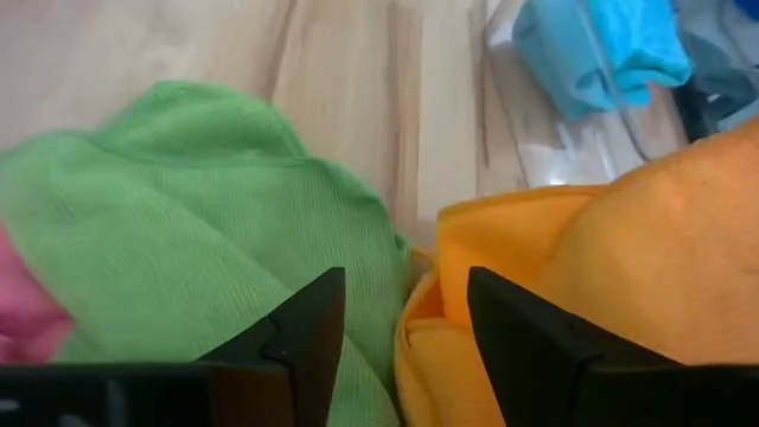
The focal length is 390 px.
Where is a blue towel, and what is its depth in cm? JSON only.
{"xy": [633, 23], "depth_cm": 27.5}
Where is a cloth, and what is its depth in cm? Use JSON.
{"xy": [633, 249], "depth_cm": 11.1}
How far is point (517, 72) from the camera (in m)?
0.313
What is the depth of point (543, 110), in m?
0.307
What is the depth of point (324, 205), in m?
0.183
